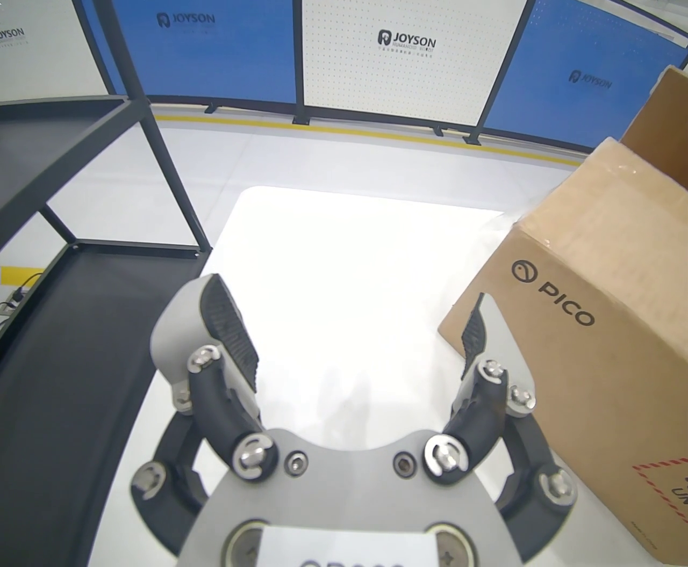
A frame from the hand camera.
Give me the range from the camera to the point at [339, 142].
Answer: 187.9 cm.
Compare the depth of the point at [208, 26] and the black shelf rack at [80, 160]; which is closer to the camera?
Answer: The black shelf rack at [80, 160].
At what distance from the camera does the point at [229, 187] appear?
Answer: 143.3 cm.
Has the point at [503, 264] got more than 30 cm of space between it and the camera? True or false?
Answer: False.
Pick the nearer of the point at [521, 37] and the point at [292, 400].
Answer: The point at [292, 400].
The point at [475, 281] is how far from the camera?
Answer: 22.1 cm.
